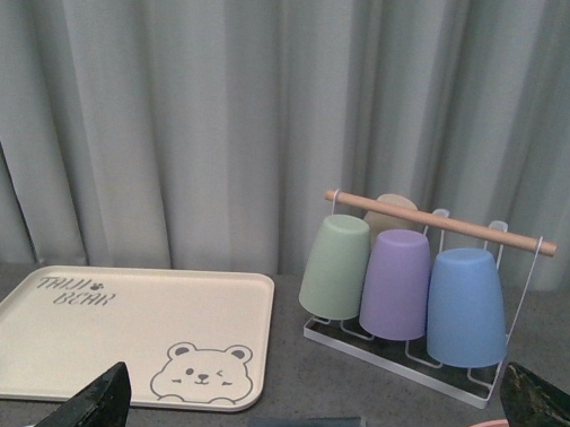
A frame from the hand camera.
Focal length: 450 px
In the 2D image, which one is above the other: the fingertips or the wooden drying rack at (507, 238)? In the 2D image, the wooden drying rack at (507, 238) is above the fingertips.
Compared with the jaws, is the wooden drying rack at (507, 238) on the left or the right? Right, no doubt.
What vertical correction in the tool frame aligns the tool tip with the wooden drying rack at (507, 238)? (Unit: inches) Shift 5.0 inches down.
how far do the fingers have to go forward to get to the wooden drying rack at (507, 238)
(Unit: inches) The wooden drying rack at (507, 238): 13.3 inches.
